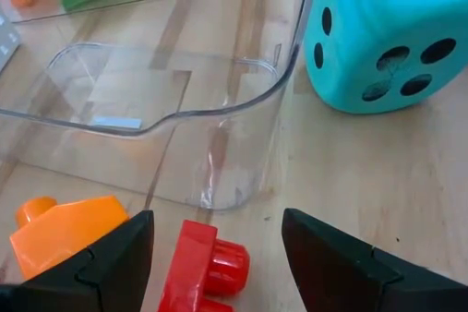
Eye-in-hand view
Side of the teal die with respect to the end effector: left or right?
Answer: Right.
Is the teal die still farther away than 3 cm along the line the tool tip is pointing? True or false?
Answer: True.
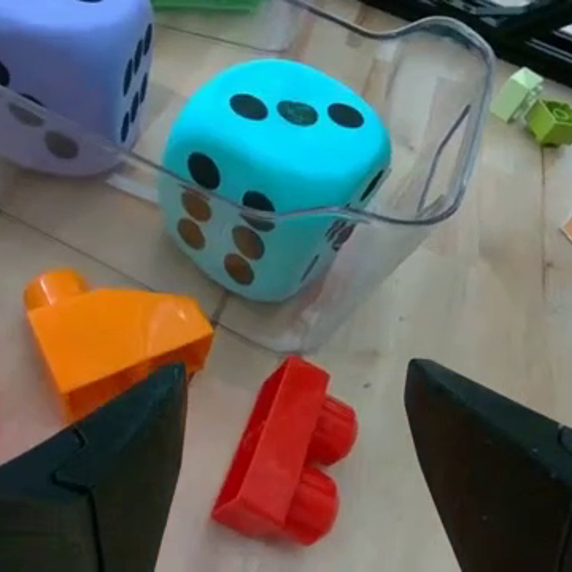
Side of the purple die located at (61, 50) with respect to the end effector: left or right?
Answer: Left.
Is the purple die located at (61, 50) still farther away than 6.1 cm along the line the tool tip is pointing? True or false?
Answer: True.
